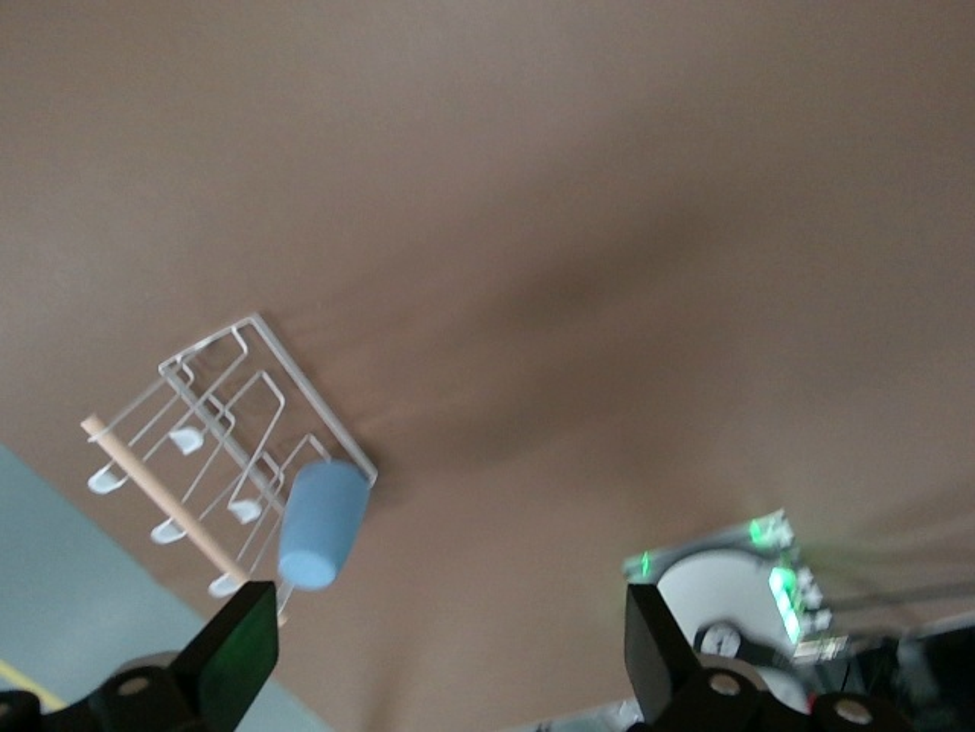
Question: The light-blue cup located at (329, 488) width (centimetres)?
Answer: 6.9 cm.

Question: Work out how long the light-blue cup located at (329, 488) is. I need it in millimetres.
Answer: 127 mm.

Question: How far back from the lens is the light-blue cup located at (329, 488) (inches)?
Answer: 22.2 in.

